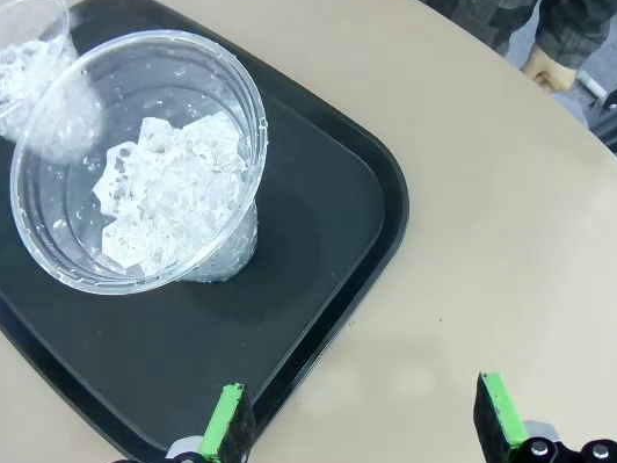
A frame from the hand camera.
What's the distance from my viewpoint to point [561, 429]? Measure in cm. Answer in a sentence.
Point [561, 429] sits 24.1 cm from the camera.
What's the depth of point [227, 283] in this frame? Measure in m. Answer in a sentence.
The distance from the camera to point [227, 283] is 0.258 m.
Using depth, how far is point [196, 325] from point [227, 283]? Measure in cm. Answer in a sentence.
The straight-line distance between point [196, 325] and point [227, 283] is 3.3 cm.
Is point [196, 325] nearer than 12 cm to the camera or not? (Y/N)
N
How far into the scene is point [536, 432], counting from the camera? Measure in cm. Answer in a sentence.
The distance from the camera to point [536, 432] is 9.0 cm.
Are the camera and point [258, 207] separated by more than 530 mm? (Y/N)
N
